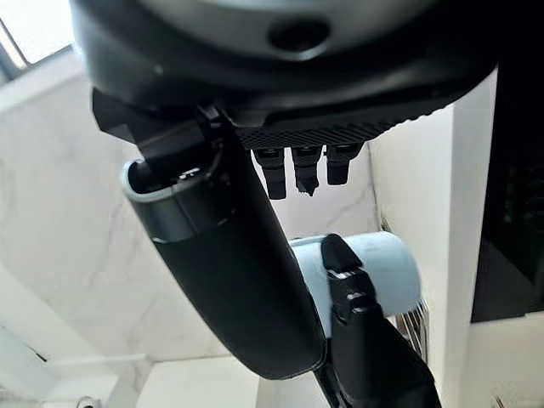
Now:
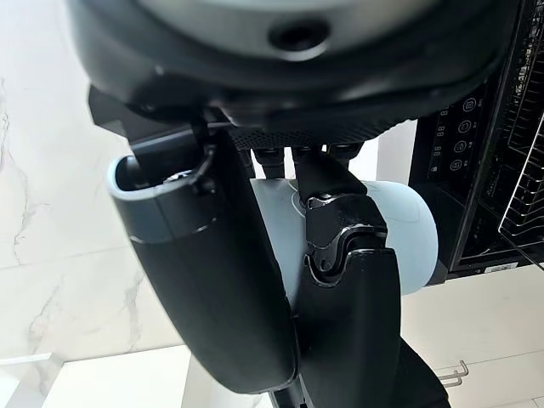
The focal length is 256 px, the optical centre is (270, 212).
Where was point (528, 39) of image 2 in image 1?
out of view
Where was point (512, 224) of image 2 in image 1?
out of view
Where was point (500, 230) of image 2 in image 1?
out of view
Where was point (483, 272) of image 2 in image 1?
out of view
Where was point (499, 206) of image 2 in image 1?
out of view
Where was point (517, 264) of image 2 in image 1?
out of view
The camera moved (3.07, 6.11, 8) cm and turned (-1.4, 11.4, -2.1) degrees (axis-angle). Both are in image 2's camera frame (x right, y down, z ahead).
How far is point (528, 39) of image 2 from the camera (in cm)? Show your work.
In image 1: out of view, so can't triangulate
Depth: about 27.1 cm
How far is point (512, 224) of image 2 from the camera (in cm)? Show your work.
In image 1: out of view, so can't triangulate
Depth: about 39.9 cm
